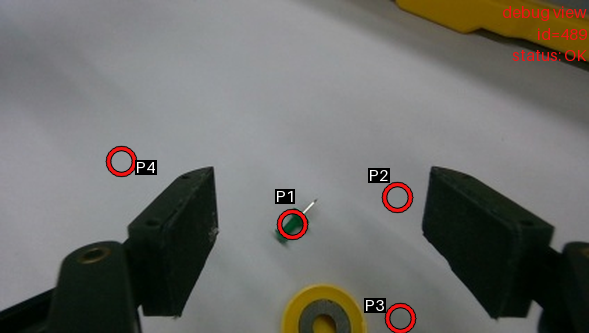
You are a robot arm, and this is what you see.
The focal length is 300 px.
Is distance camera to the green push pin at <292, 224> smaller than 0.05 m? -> No
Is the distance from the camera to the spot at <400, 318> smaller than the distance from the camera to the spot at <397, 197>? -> Yes
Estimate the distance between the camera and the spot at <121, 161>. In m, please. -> 0.151
